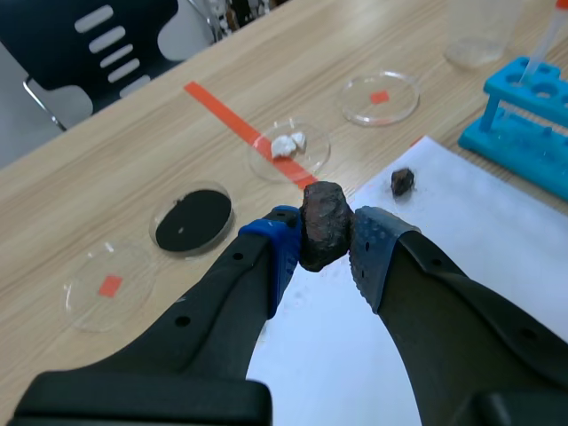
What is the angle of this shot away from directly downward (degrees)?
37
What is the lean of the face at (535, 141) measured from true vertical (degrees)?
89
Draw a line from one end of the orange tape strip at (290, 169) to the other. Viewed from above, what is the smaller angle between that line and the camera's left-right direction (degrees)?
53
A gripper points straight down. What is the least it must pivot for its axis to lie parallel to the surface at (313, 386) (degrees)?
90
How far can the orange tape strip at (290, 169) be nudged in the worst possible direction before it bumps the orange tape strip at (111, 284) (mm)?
189
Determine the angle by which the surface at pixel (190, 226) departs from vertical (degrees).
87
